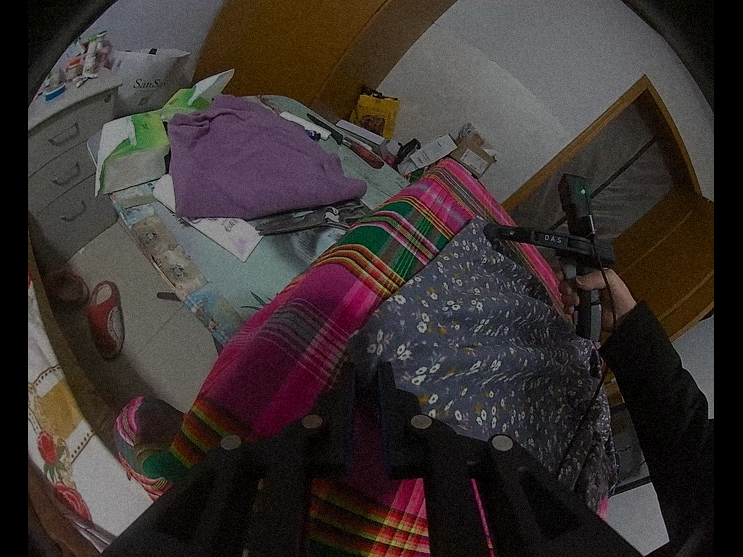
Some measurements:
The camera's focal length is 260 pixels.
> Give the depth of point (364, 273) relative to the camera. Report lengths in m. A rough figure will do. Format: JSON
{"value_m": 0.18}
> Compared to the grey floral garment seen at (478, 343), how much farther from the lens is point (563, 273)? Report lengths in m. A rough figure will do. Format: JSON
{"value_m": 0.07}
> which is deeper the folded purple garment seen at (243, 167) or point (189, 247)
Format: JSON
{"value": "folded purple garment seen at (243, 167)"}
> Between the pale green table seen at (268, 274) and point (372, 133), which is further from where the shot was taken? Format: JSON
{"value": "point (372, 133)"}
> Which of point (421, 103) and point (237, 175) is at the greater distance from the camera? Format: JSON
{"value": "point (421, 103)"}
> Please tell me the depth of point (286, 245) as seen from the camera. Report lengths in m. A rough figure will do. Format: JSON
{"value_m": 0.31}
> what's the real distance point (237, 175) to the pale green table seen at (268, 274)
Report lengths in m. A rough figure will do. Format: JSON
{"value_m": 0.14}
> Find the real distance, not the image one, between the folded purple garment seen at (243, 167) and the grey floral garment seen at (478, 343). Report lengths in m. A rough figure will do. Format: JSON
{"value_m": 0.34}
